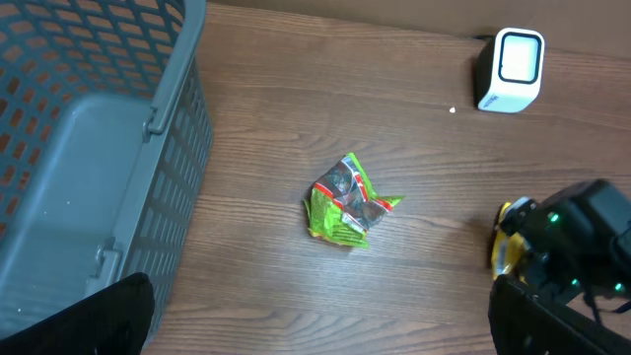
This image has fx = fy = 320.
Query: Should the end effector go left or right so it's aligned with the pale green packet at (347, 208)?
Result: Right
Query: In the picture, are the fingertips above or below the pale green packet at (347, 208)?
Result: Below
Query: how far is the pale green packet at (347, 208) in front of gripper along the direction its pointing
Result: 34.2 centimetres
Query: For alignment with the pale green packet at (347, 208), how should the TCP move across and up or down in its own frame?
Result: Right by 4.4 centimetres, down by 18.0 centimetres
